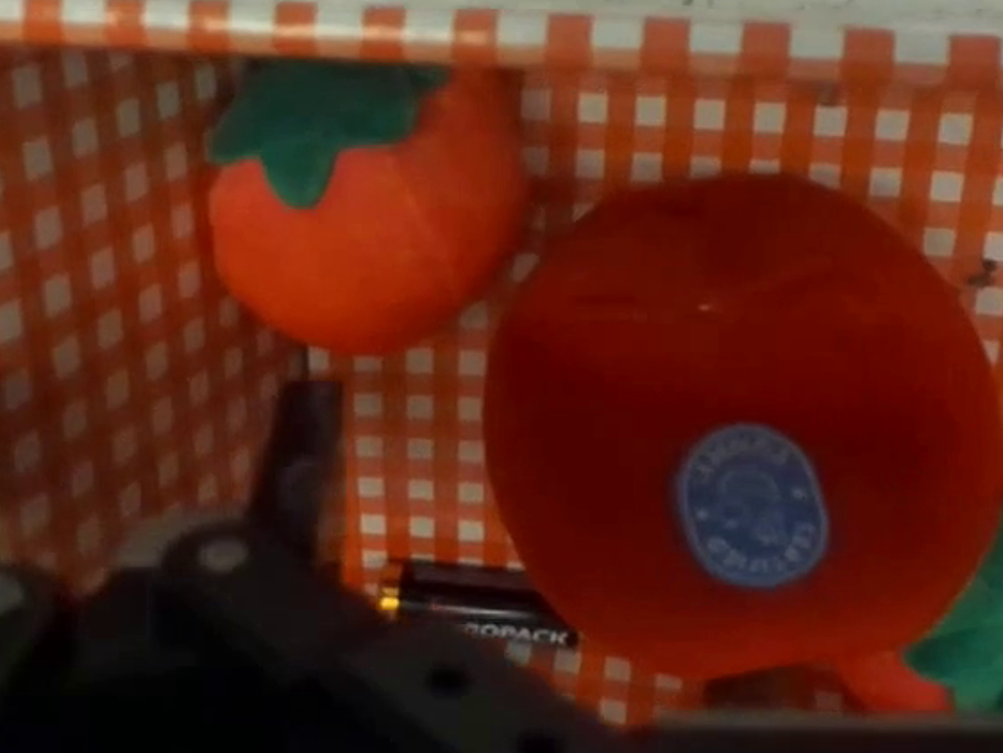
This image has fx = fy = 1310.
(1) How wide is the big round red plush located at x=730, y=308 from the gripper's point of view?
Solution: 78 millimeters
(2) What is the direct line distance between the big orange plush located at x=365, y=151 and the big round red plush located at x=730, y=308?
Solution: 60 millimeters
